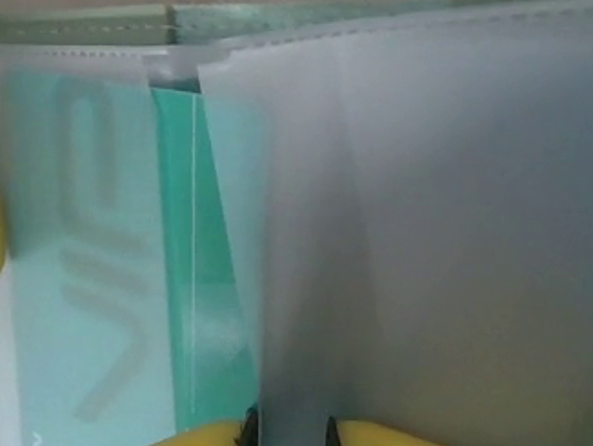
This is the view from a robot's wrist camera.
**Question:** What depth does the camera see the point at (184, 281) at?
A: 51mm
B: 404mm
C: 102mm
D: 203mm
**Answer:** C

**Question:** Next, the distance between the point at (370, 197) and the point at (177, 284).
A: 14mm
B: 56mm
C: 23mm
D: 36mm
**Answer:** D

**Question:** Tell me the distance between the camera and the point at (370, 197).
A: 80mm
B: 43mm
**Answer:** A

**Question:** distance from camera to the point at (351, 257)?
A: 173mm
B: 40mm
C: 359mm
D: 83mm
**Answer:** D

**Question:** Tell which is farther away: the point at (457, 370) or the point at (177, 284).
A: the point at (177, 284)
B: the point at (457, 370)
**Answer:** A

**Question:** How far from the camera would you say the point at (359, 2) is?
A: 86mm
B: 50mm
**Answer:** A

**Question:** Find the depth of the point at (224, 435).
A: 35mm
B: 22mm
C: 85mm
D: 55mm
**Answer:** C

